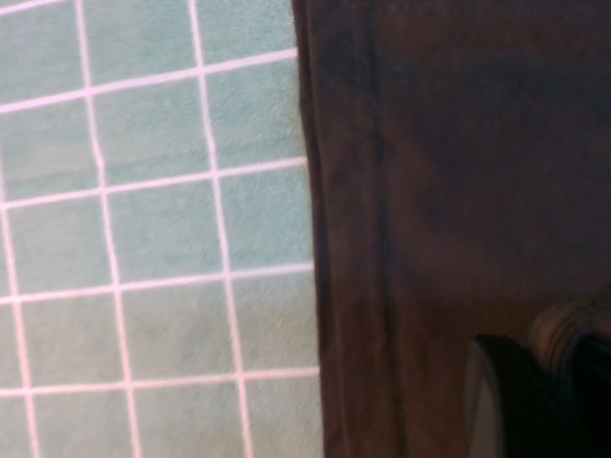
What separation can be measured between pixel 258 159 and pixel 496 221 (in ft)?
0.28

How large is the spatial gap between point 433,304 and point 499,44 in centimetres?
8.9

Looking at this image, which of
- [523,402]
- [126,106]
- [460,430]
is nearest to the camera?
[523,402]

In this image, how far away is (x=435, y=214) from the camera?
0.651 feet

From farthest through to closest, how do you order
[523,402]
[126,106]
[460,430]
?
[126,106], [460,430], [523,402]

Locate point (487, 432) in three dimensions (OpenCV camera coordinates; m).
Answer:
(0.032, 0.036, 0.101)

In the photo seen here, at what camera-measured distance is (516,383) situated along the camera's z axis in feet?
0.32

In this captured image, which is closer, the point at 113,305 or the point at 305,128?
the point at 305,128

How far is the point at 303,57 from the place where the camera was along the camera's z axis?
0.676ft

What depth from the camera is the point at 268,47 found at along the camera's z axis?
20.9 centimetres

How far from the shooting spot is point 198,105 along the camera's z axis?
8.51 inches

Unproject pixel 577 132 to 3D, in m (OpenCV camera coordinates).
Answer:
(0.085, -0.030, 0.181)

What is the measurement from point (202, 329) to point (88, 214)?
0.213 feet

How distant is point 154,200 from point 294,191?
0.184 ft

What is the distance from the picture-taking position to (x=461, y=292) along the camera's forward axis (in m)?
0.20

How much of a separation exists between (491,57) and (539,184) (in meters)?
0.04

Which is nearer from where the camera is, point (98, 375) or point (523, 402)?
point (523, 402)

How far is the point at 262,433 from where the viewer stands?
8.63 inches

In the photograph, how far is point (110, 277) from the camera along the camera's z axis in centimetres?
22.9

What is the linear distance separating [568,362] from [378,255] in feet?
0.34

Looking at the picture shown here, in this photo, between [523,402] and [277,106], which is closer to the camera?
[523,402]

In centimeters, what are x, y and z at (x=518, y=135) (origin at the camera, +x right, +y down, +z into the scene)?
(6.9, -3.1, 18.9)

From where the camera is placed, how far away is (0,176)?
0.24 m
